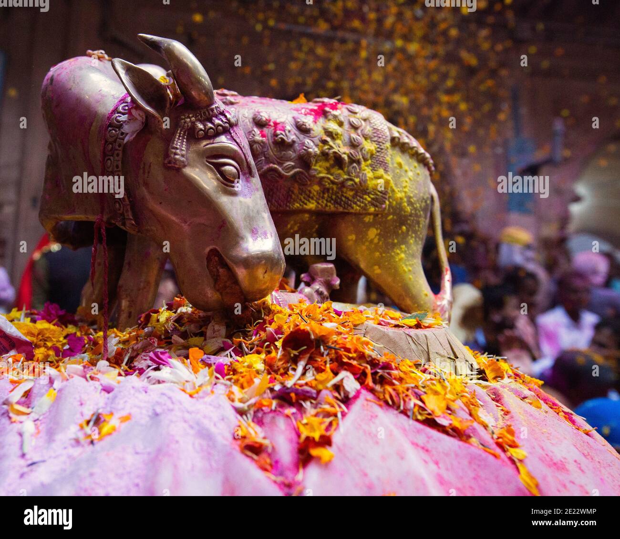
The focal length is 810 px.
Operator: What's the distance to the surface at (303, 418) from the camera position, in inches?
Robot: 23.3
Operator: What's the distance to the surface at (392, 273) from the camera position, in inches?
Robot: 32.9
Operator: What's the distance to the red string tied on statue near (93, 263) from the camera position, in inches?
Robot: 28.8
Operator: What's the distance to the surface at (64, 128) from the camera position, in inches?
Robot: 30.2
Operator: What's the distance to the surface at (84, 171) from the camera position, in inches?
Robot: 30.0
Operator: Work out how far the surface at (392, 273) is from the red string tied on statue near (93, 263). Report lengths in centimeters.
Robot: 30.2
